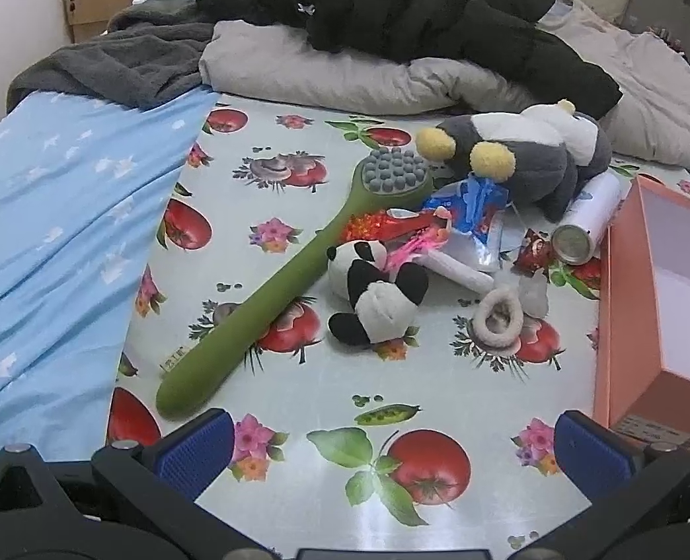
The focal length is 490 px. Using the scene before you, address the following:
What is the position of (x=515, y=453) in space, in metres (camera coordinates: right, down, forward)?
(0.144, 0.149, 0.388)

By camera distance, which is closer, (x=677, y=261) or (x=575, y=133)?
(x=677, y=261)

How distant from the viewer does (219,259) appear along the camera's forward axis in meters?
0.520

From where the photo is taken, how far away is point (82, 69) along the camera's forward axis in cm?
77.5

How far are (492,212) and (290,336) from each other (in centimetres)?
30.3

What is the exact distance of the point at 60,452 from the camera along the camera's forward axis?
1.103 feet

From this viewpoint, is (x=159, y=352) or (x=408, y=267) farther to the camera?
(x=408, y=267)

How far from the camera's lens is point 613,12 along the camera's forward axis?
171.9 cm

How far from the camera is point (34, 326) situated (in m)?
0.418

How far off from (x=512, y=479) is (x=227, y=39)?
84.8 cm

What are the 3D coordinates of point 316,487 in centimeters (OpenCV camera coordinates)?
(-2.4, 15.7, 35.5)

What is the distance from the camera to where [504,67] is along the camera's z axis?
737 millimetres

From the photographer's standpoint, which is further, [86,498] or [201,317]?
[201,317]

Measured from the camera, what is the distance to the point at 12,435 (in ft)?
1.106

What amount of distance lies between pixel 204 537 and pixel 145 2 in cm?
127.9

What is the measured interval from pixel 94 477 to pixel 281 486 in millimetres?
295

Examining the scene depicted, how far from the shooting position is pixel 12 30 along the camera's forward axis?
3.966 feet
